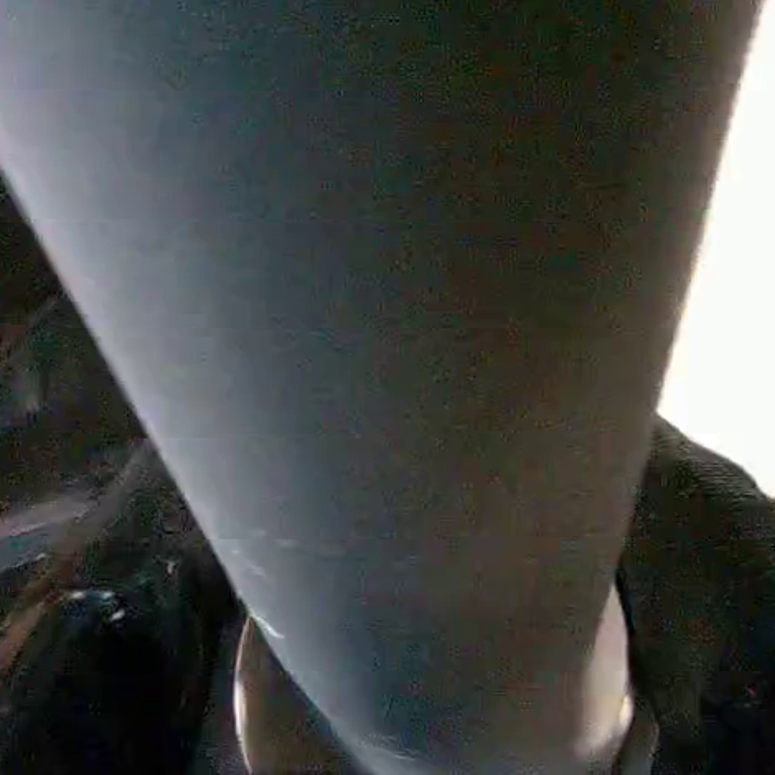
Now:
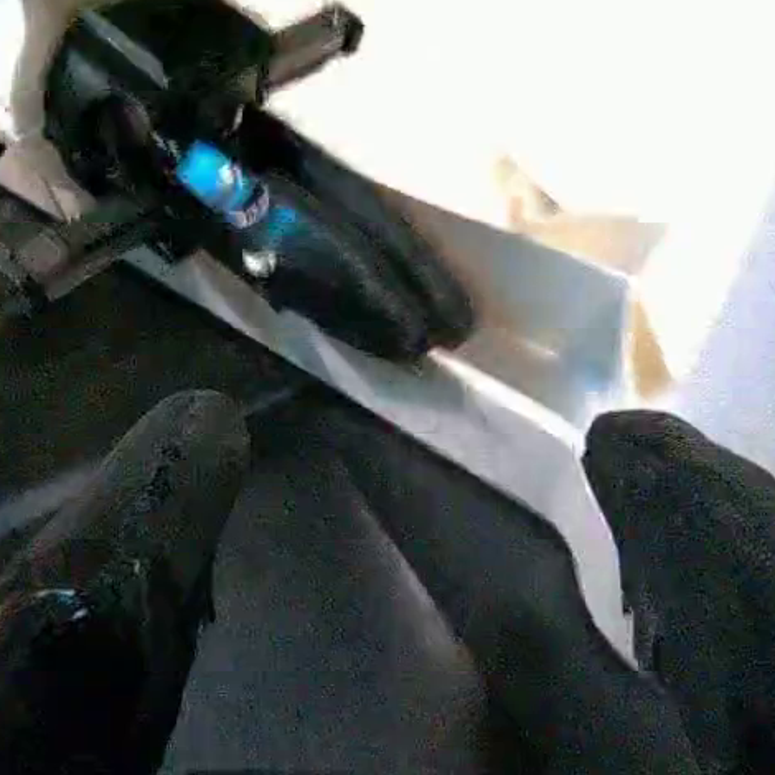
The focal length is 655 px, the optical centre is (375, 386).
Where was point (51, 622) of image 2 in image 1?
on the gripper
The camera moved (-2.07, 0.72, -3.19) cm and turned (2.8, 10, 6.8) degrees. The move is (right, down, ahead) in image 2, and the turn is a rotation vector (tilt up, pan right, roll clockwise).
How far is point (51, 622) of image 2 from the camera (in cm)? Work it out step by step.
Match in image 1: it moves with the camera, so can't triangulate
Estimated depth ≈ 5.7 cm
